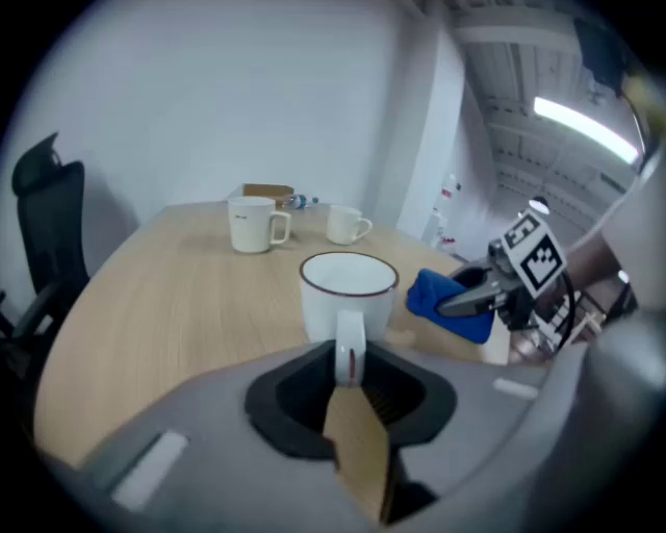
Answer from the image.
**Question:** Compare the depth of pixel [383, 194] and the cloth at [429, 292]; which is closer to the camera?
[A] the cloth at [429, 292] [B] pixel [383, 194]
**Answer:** [A] the cloth at [429, 292]

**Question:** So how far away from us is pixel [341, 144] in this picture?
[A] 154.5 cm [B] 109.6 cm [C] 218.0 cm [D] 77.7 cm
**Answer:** [D] 77.7 cm

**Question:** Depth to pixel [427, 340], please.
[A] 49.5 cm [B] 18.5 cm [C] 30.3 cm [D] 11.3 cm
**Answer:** [B] 18.5 cm

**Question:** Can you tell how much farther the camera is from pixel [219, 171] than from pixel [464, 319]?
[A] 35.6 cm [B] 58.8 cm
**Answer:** [A] 35.6 cm

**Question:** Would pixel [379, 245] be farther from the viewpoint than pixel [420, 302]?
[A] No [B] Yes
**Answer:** [B] Yes

